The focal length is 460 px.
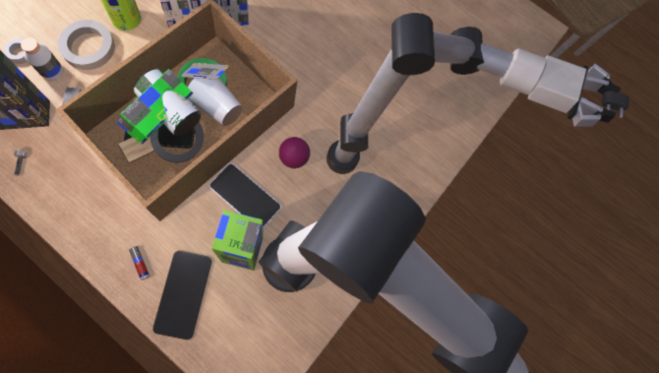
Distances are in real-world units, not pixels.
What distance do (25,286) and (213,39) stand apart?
102.7cm

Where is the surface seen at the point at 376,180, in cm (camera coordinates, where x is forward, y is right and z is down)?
(41.3, 4.1, -0.6)

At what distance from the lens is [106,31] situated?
3.229 feet

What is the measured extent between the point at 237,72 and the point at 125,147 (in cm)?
29.9

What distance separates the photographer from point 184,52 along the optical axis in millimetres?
991

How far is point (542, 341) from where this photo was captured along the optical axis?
6.246 ft

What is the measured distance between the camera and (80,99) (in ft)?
2.76

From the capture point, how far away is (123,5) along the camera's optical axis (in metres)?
0.94

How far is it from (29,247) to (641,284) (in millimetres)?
2516

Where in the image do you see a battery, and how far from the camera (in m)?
(139, 263), 0.866 m

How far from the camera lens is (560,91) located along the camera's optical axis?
2.344 ft

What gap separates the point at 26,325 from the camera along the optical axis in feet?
3.84

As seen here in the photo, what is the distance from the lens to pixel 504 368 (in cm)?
56.0

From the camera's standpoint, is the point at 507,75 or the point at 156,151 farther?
the point at 156,151

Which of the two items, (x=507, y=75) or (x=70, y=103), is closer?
(x=507, y=75)

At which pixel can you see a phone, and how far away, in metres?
(182, 295), 0.870 metres

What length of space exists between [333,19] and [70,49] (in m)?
0.61

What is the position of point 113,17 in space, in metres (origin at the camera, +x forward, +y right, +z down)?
(0.966, -0.474, -0.372)
